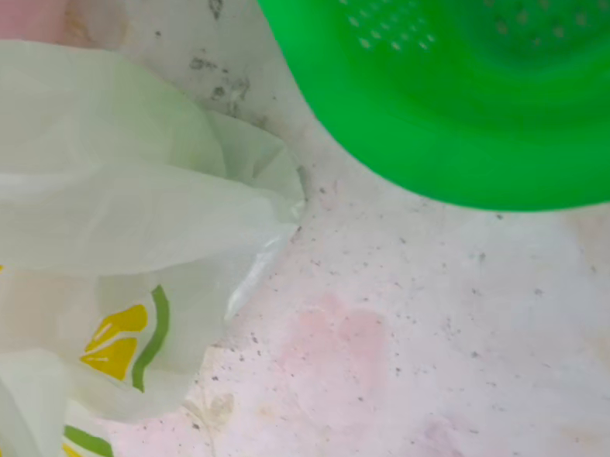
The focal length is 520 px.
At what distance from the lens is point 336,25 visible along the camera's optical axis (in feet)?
0.567

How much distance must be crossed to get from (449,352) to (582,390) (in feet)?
0.154

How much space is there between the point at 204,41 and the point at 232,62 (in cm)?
2.1

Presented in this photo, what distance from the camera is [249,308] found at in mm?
291

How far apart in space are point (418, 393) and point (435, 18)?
15.0 centimetres

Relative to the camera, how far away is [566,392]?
0.251m

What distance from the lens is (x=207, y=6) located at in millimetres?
285

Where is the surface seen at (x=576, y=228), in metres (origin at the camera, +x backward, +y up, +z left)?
(-0.246, -0.003, -0.097)

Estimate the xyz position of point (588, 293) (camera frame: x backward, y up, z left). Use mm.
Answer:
(-247, -26, -103)

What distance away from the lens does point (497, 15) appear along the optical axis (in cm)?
24.4

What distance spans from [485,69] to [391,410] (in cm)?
14.4

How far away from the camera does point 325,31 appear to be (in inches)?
6.72

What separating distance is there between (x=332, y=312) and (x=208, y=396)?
90mm

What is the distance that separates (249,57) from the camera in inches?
11.04

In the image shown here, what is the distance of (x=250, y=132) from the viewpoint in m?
0.282

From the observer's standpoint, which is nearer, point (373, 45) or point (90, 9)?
point (373, 45)

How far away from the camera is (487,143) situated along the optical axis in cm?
16.3

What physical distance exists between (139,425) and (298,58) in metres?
0.250

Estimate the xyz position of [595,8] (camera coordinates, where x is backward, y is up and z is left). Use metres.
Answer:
(-0.236, 0.069, -0.094)
